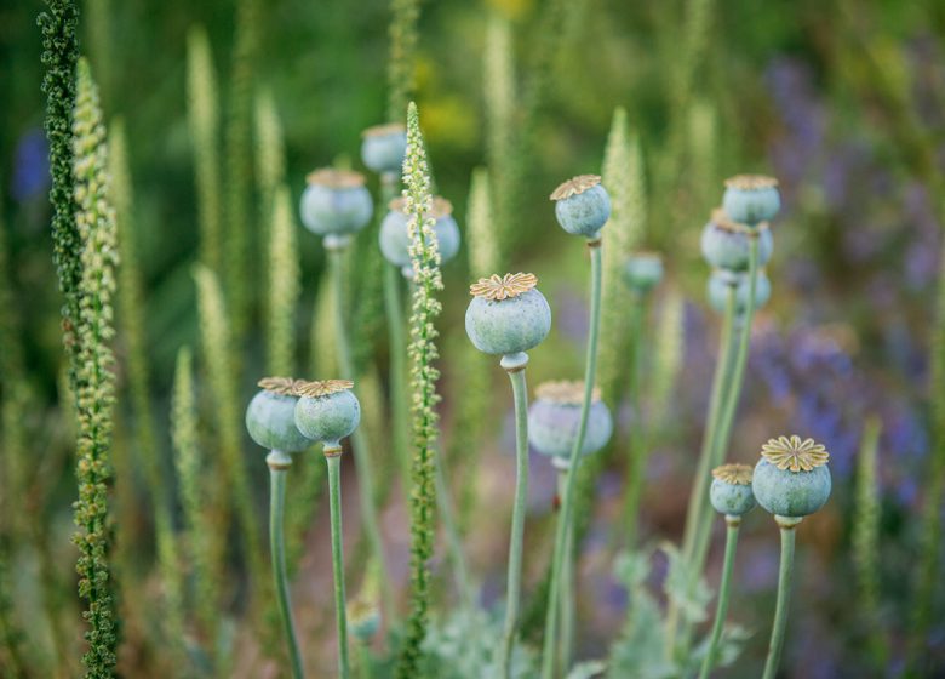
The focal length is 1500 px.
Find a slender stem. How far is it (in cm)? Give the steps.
Pixel: (574, 466)
Opposite edges: (545, 677), (600, 244)
Apparent span = sqrt((600 - 545)**2 + (677 - 244)**2) = 436 px
Physical span ~ 21.9 cm
Distance from the camera = focal length * physical span / apparent span = 1500 * 21.9 / 436 = 75.3 cm
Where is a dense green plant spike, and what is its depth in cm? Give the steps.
Pixel: (92, 371)
Opposite edges: (82, 61), (97, 677)
Apparent span = sqrt((97 - 82)**2 + (677 - 61)**2) = 616 px
Physical span ~ 28.1 cm
Distance from the camera = focal length * physical span / apparent span = 1500 * 28.1 / 616 = 68.4 cm
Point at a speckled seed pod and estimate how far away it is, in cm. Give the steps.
Pixel: (566, 420)
Opposite edges: (528, 414), (612, 427)
Apparent span = sqrt((612 - 528)**2 + (427 - 414)**2) = 85 px
Physical span ~ 4.5 cm
Distance from the camera = focal length * physical span / apparent span = 1500 * 4.5 / 85 = 79.4 cm
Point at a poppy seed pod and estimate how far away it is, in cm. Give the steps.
Pixel: (508, 314)
Opposite edges: (467, 331), (547, 300)
Apparent span = sqrt((547 - 467)**2 + (331 - 300)**2) = 86 px
Physical span ~ 3.8 cm
Distance from the camera = focal length * physical span / apparent span = 1500 * 3.8 / 86 = 66.3 cm
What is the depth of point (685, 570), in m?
0.862
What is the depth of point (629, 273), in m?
0.915
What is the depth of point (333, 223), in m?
0.835
